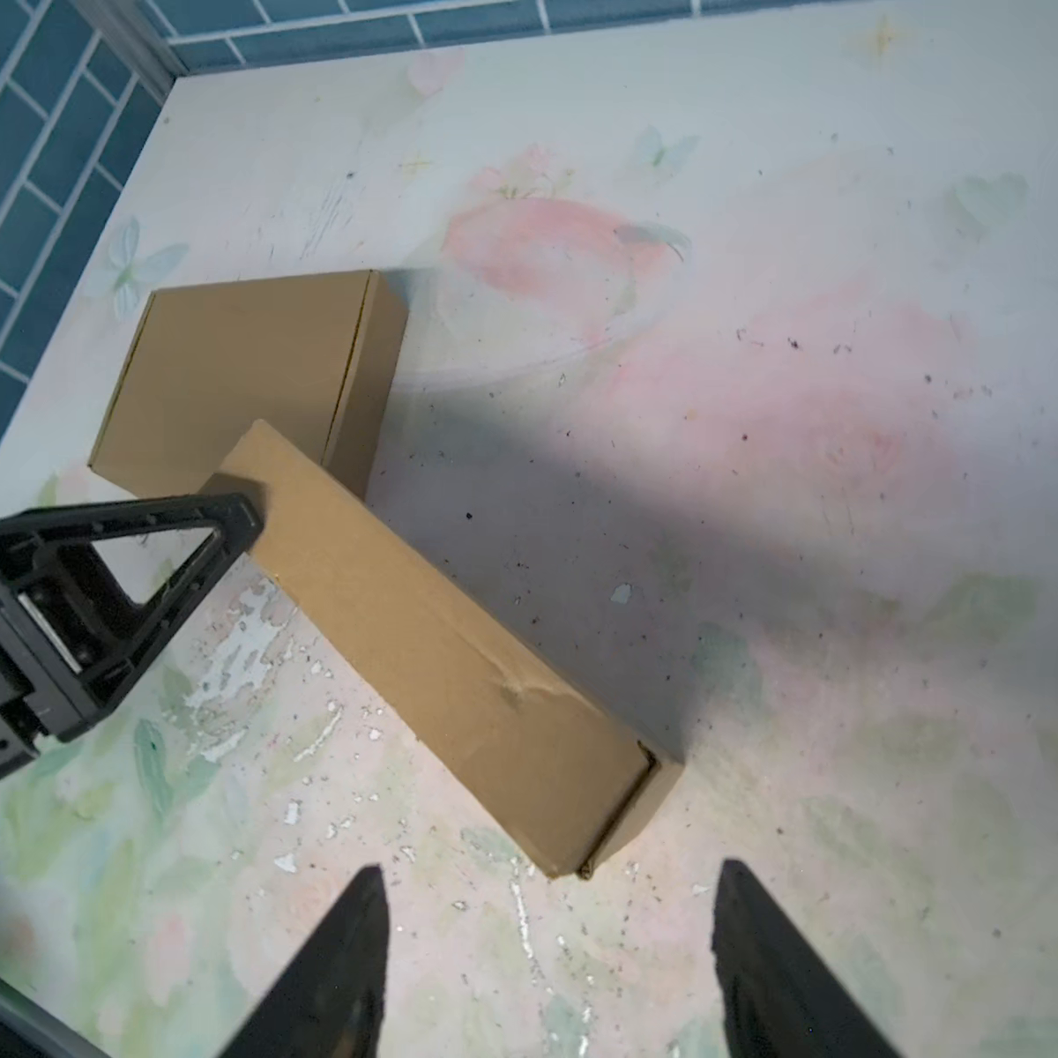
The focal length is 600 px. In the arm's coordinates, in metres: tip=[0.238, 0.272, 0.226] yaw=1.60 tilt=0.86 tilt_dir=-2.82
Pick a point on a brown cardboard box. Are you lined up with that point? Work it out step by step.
Brown cardboard box: at (284, 350)
Spot straight below the gripper: (680, 817)
Offset right in the picture ~ -0.231 m
Offset up in the picture ~ 0.271 m
Picture right, in the arm's axes = (cos(yaw), sin(yaw)) = (cos(1.60), sin(1.60)) = (-0.029, 1.000)
Picture up, in the arm's axes = (-sin(yaw), cos(yaw)) = (-1.000, -0.029)
Move = offset right * picture right + offset up * picture up = -0.231 * (-0.029, 1.000) + 0.271 * (-1.000, -0.029) = (-0.264, -0.239) m
Target = tip + move = (0.238, 0.272) + (-0.264, -0.239) = (-0.026, 0.033) m
Distance to move = sqrt((-0.264)**2 + (-0.239)**2) = 0.356 m
Lined up (within 0.02 m)? 0.356 >= 0.02, so no
